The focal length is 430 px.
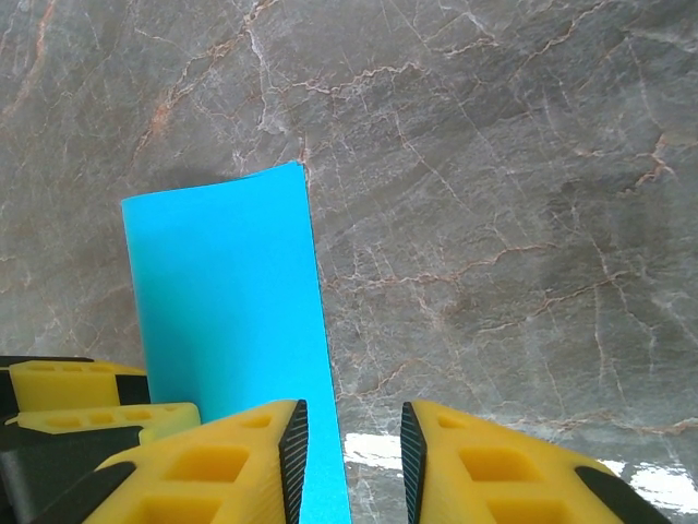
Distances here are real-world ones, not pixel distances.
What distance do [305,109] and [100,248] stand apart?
0.145 m

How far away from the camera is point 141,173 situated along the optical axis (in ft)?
0.673

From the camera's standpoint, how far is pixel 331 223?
0.510ft

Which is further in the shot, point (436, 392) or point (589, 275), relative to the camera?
point (436, 392)

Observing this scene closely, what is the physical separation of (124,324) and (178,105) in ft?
0.378

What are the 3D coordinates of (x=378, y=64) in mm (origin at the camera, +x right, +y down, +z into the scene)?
(9, -64, 142)

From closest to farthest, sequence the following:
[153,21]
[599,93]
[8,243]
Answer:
[599,93] → [153,21] → [8,243]

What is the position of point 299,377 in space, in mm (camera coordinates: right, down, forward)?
(-21, 46, 166)

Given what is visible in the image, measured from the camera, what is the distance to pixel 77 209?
234mm

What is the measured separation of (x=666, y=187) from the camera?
0.350 ft

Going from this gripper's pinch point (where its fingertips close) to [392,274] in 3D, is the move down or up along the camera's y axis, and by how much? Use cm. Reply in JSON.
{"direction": "up", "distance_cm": 3.0}

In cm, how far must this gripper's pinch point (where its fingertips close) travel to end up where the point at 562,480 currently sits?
4.5

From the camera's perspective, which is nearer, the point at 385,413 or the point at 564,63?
the point at 564,63

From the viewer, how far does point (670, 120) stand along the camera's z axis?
105 mm

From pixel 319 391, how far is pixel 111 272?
0.447 ft

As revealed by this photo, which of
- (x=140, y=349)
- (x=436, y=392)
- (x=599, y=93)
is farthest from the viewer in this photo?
(x=140, y=349)

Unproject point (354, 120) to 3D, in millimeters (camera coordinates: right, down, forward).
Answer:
(1, -48, 147)

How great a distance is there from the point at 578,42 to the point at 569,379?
9.3 cm

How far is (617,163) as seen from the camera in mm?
111

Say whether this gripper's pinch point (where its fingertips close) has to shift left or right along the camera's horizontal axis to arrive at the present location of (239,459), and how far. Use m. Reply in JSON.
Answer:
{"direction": "left", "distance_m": 0.019}

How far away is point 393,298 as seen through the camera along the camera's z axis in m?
0.146

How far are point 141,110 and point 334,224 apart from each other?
0.395ft

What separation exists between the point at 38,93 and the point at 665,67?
0.980ft

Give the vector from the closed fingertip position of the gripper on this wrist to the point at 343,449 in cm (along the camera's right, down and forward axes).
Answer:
(-0.4, 3.7, 6.7)

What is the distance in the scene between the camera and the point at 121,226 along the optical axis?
0.709 ft

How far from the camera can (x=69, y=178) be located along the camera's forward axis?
236 millimetres

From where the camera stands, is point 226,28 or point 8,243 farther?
point 8,243
